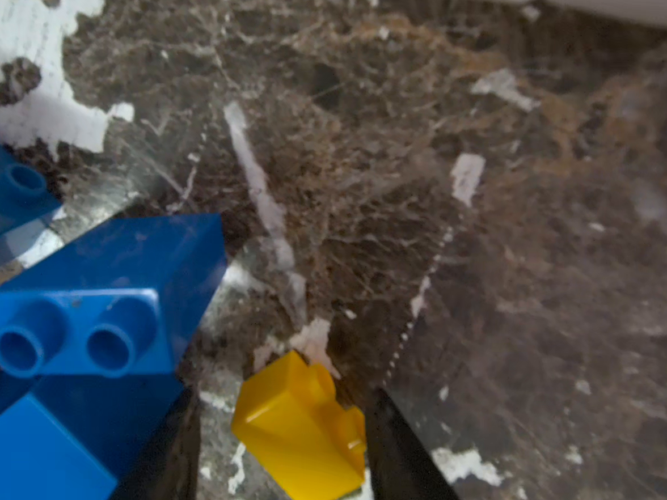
**Turning the picture 90 degrees anticlockwise into portrait, which half would hold the blue brick at [50, 458], the bottom or top?
a. bottom
b. top**
a

**Which side of the yellow brick at [292, 426], left or right, should a spoon go if it must sit between the yellow brick at [292, 426] and the blue brick at [50, 458] in the picture?
a. left
b. right**
a

